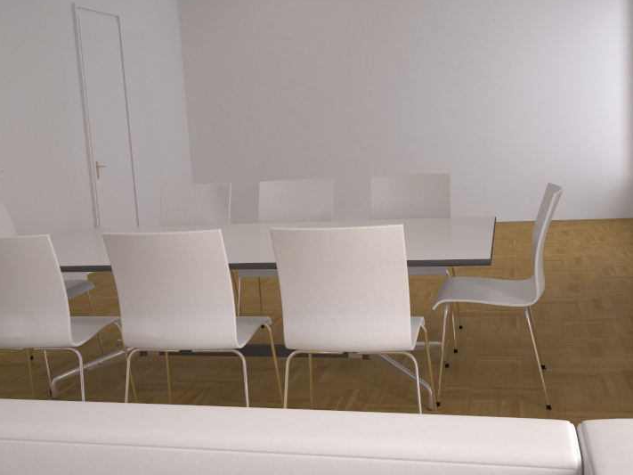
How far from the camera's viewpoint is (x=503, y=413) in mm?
3388

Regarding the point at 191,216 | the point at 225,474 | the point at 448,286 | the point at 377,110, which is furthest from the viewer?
the point at 377,110

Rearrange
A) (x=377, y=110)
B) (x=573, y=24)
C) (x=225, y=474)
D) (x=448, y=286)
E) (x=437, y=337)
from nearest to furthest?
(x=225, y=474) < (x=448, y=286) < (x=437, y=337) < (x=573, y=24) < (x=377, y=110)

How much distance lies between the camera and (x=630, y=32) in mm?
8300

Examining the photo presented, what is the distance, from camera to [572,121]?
28.1ft

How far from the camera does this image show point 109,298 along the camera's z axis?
619cm

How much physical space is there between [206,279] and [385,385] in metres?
1.29

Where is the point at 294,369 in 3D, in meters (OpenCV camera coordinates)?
(-0.12, 0.69, 4.16)

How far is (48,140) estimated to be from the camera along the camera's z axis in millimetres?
6404

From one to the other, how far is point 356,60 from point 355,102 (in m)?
0.47

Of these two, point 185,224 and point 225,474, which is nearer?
point 225,474

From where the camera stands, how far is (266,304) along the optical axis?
566cm

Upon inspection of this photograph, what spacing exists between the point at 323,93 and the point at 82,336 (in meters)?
6.31

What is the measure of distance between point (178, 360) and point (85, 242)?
842mm

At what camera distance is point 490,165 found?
8853 mm

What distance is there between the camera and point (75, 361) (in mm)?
4548

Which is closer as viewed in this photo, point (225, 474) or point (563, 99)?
point (225, 474)

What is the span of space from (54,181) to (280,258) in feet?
13.8

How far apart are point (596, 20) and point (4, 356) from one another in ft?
22.1

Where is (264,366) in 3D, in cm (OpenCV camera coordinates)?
(-28, 69, 424)

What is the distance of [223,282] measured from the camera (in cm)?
294

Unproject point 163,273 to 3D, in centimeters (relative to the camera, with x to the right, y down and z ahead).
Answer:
(-57, 13, 295)
